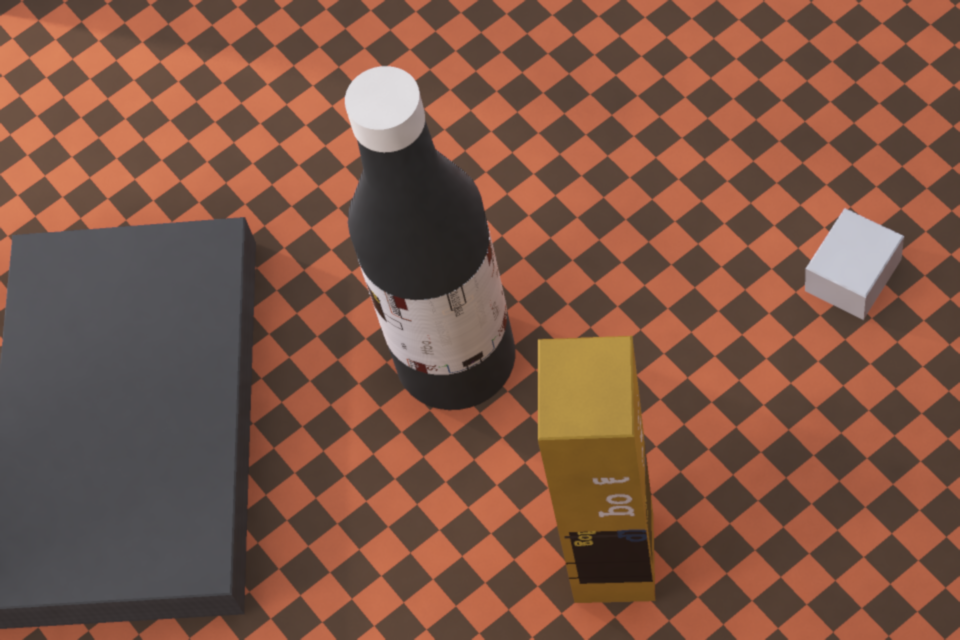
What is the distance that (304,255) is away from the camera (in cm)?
109.4

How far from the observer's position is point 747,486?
1.008 m

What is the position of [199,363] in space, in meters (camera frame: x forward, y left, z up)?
(1.040, 0.136, -0.021)

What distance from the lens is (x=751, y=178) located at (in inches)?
42.69

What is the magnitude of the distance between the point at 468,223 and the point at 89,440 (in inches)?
9.20

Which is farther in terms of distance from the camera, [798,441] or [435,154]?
[798,441]

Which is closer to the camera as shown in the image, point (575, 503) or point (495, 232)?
point (575, 503)

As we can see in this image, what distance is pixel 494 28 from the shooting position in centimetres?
114.5

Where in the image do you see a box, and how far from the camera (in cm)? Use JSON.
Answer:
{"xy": [126, 423], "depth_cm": 103.0}

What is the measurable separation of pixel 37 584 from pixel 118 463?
0.069m

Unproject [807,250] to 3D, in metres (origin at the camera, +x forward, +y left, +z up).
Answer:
(1.062, -0.162, 0.034)

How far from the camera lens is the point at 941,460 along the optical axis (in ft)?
3.288

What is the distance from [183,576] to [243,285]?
0.506ft

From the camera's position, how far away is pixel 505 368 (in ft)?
3.404

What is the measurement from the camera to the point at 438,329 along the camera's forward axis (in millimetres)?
968

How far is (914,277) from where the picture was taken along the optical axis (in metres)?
1.048

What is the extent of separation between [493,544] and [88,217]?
287 millimetres
